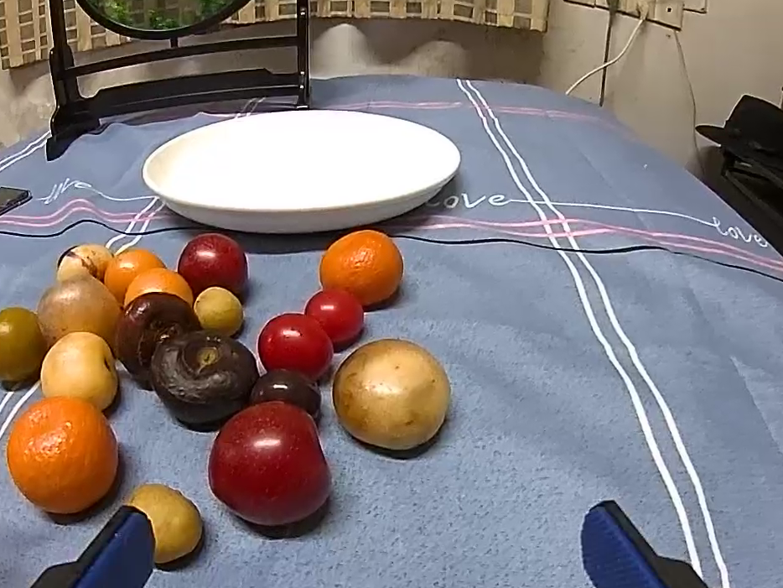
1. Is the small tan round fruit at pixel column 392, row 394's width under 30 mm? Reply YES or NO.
NO
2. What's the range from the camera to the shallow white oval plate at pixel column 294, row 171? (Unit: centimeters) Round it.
43 cm.
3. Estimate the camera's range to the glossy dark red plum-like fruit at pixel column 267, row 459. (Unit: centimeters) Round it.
I'd estimate 16 cm.
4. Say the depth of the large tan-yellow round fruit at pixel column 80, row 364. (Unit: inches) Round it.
Its depth is about 8 in.
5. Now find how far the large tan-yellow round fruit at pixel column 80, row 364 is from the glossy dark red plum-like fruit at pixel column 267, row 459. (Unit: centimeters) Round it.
roughly 11 cm
